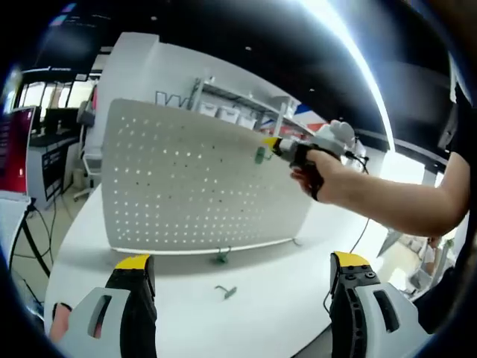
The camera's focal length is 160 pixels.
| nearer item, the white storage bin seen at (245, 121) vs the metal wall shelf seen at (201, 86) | The metal wall shelf. |
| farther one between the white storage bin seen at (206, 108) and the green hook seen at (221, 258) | The white storage bin. |
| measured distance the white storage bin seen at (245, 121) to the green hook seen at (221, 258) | 222.0 cm. |
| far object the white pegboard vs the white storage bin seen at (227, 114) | The white storage bin. |
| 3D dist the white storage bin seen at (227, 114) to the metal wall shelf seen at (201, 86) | 57.2 cm. |
